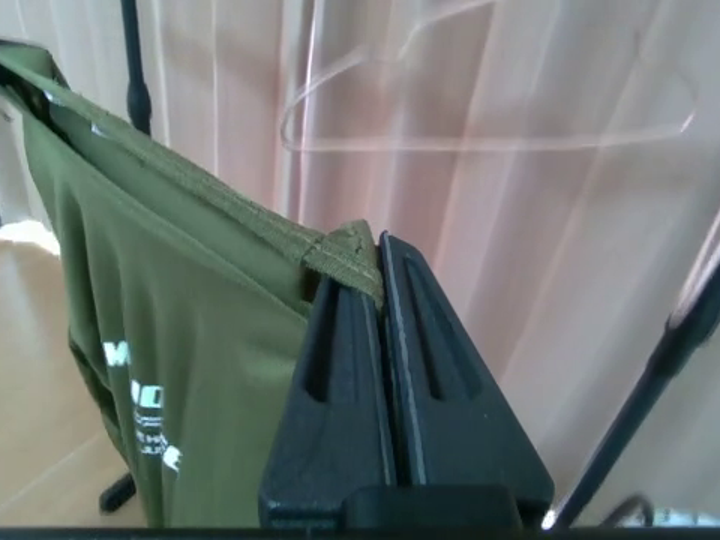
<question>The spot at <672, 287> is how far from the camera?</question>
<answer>70.9 cm</answer>
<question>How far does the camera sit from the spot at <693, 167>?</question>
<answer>62.5 cm</answer>
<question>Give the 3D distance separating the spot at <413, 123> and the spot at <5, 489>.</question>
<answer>108.3 cm</answer>
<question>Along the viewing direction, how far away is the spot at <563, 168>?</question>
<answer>68.6 cm</answer>
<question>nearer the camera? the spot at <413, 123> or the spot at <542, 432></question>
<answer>The spot at <413, 123></answer>
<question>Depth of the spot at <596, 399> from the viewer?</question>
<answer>85.4 cm</answer>
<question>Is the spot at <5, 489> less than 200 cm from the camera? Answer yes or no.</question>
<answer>Yes</answer>
